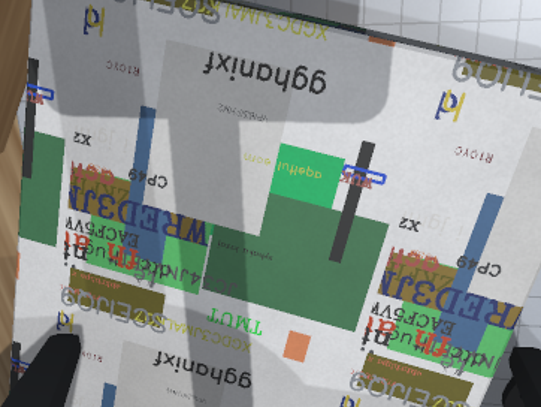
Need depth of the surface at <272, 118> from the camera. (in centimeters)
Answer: It's 12.3 cm away.
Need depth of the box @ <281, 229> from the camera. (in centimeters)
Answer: It's 13.0 cm away.
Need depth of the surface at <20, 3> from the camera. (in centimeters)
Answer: It's 13.8 cm away.
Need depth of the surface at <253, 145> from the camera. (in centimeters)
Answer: It's 12.5 cm away.
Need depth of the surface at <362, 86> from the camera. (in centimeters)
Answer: It's 11.8 cm away.
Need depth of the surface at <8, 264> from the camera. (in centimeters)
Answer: It's 18.1 cm away.
